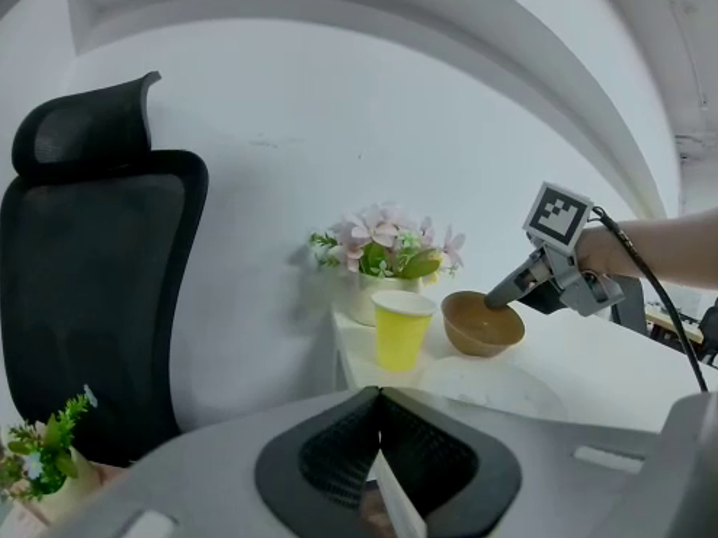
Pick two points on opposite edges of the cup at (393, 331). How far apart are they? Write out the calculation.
Real size ≈ 5.4 cm
Edge pixels: (375, 331), (426, 331)
Size in the image = 426 − 375 = 51 px
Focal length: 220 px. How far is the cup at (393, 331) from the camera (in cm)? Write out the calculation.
Distance = focal length × real size / size in the image = 220 × 5.4 / 51 = 23.3 cm
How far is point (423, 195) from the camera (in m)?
0.438
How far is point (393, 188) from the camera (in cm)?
41.5
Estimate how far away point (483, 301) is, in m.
0.308
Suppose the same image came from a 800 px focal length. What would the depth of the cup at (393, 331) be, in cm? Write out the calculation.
Distance = focal length × real size / size in the image = 800 × 5.4 / 51 = 84.7 cm
